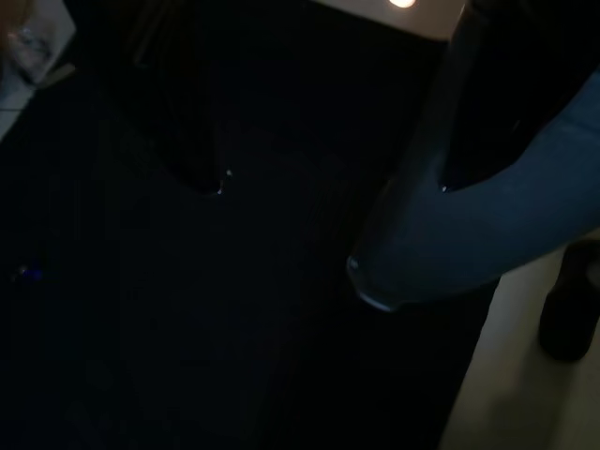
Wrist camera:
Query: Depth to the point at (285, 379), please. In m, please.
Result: 0.492
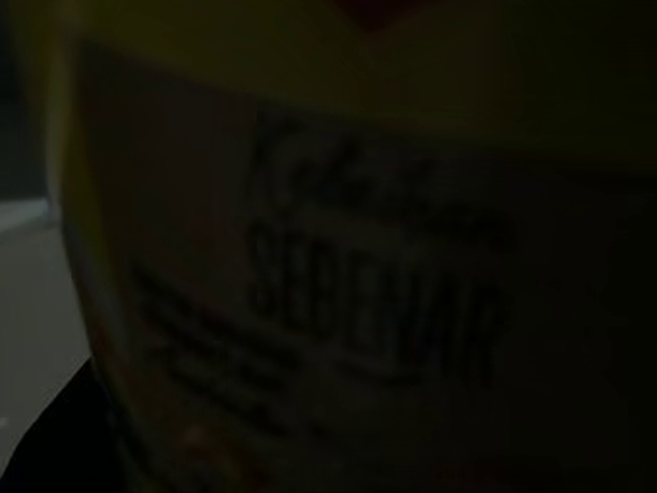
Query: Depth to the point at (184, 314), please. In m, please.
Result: 0.069
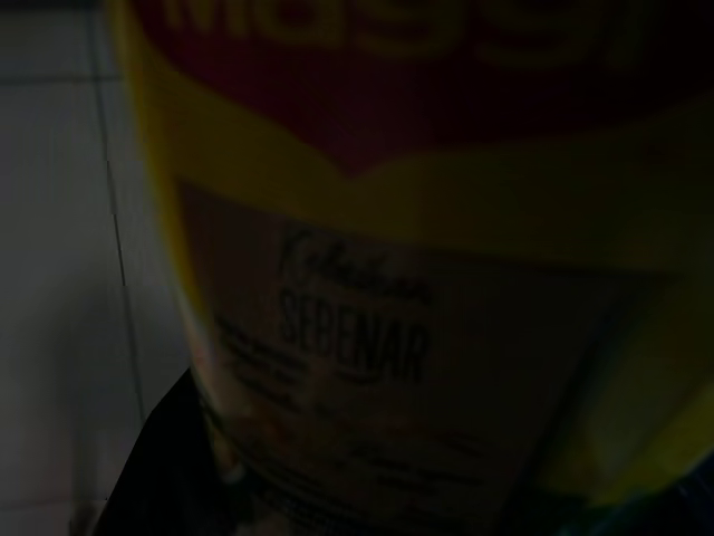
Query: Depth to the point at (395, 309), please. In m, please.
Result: 0.061
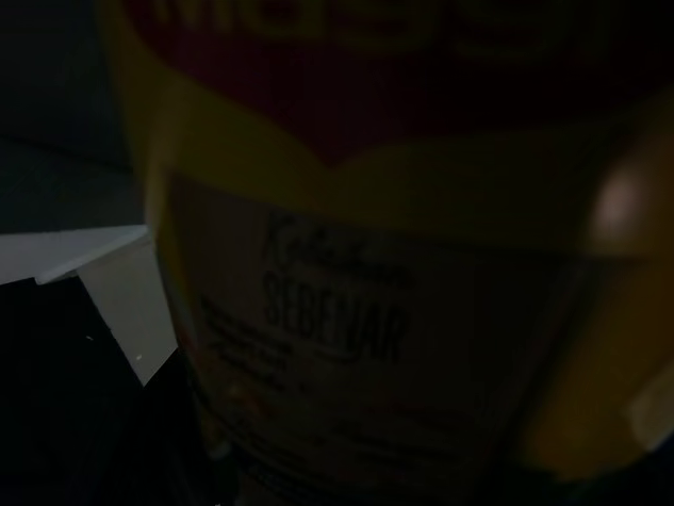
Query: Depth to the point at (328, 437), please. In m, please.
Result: 0.069
